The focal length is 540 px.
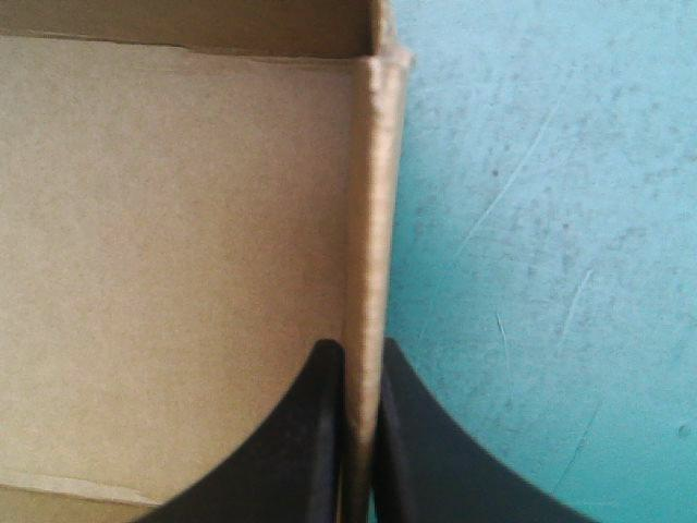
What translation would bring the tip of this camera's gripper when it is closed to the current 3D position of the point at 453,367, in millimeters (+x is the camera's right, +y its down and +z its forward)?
(39, 18, 83)

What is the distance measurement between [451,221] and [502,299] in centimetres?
3.5

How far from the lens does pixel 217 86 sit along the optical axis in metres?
0.185

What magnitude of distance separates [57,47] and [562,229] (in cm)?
18.8

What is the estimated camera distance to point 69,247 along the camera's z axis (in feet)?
0.656

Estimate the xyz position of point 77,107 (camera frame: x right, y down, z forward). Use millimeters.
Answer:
(-94, -45, 190)

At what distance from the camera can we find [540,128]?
0.191 metres

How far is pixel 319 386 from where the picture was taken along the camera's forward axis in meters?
0.096

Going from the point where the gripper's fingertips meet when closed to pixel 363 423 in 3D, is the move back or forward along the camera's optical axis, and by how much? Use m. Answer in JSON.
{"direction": "back", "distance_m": 0.027}

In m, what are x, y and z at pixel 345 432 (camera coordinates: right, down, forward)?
(0.000, 0.036, 0.098)

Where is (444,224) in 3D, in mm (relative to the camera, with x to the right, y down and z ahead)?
(36, -4, 198)

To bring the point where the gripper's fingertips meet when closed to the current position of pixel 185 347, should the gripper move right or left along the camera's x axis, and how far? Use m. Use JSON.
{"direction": "left", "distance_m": 0.062}

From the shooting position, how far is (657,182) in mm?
190

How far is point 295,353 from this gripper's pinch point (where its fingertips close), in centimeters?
8.2

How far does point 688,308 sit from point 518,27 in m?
0.117

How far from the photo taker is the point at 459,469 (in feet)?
0.234

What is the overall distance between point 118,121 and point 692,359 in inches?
8.73

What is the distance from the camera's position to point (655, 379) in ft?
0.651

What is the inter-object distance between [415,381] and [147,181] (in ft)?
0.442

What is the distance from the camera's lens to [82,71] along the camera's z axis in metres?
0.187

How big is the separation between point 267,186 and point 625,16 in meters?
0.135

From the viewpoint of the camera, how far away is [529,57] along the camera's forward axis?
7.41 inches
